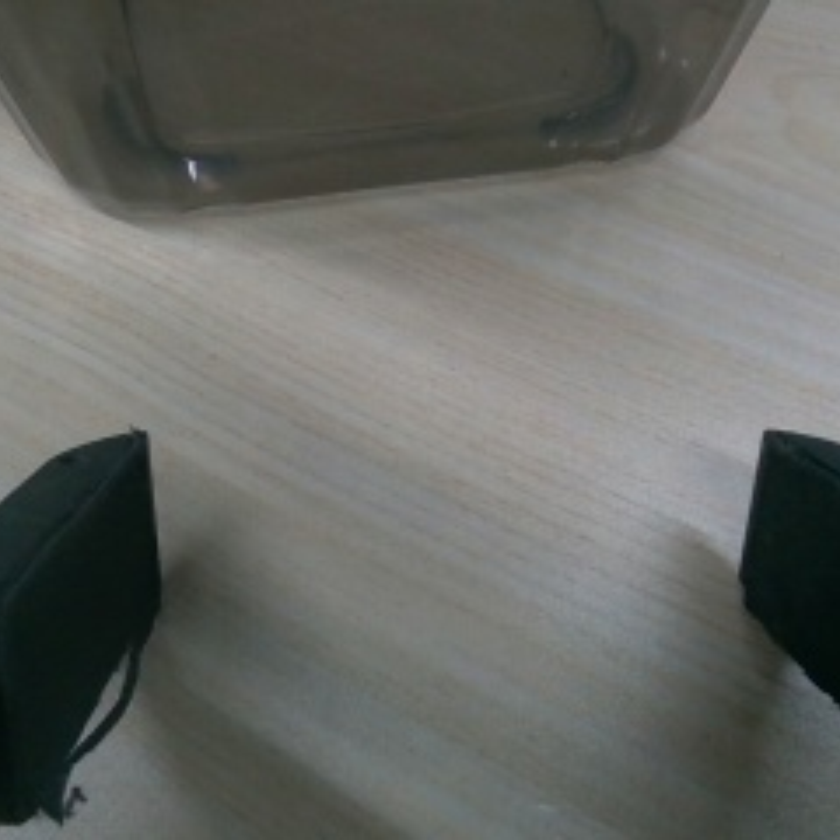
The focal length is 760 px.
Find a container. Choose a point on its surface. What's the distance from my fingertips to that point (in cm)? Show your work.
Where the fingertips would meet: at (444, 464), depth ≈ 11.2 cm
Container: at (197, 103), depth ≈ 11.2 cm
Ahead = object depth − fingertip depth = 11.2 − 11.2 = 0.0 cm
Right of the fingertips ≈ -3.6 cm
Down from the fingertips ≈ -5.3 cm
Straight-line distance = √(ahead² + right² + down²) = √(0.0² + (-3.6)² + (-5.3)²) = 6.4 cm
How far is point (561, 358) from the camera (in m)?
0.121
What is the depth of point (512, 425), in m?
0.115
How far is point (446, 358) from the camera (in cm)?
12.1
